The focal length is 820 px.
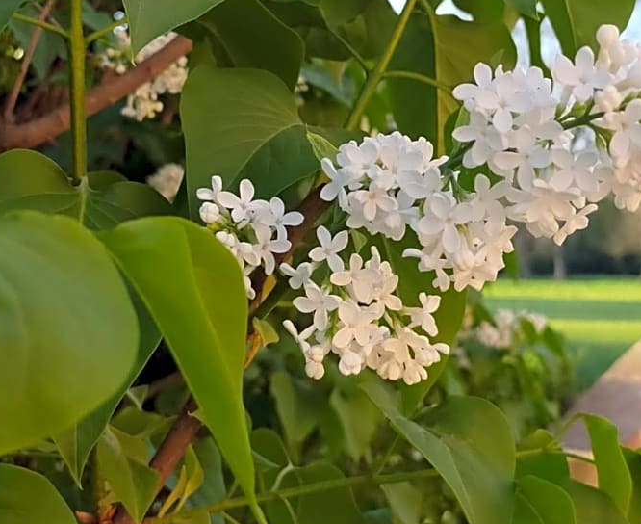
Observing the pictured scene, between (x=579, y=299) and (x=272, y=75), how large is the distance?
69.4 inches

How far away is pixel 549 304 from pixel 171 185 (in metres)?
1.44

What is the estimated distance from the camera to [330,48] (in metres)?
0.35

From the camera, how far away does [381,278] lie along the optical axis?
21cm

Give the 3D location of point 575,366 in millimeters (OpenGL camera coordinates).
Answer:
(448, -184, -1439)

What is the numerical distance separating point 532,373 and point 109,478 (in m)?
0.87

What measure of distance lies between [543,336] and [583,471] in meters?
0.38

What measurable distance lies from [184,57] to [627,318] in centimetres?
172

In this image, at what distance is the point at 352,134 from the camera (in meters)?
0.27

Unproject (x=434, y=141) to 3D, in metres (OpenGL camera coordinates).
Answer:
(0.05, 0.05, -0.35)

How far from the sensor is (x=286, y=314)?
529mm

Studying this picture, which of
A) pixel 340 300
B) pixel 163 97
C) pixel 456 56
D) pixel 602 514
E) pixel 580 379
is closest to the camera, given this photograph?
pixel 340 300

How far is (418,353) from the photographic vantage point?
23 centimetres

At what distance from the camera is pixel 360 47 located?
39 cm

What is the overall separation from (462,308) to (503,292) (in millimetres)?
1525

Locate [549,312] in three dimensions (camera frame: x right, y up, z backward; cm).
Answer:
(51, -11, -182)

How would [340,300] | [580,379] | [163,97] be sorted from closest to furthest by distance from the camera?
[340,300] → [163,97] → [580,379]

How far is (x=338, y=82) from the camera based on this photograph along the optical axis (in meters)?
0.48

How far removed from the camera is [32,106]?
598mm

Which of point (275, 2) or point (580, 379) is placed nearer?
point (275, 2)

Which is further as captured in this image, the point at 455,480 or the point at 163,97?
the point at 163,97

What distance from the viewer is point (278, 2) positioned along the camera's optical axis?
31cm

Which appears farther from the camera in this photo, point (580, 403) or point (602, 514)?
point (580, 403)
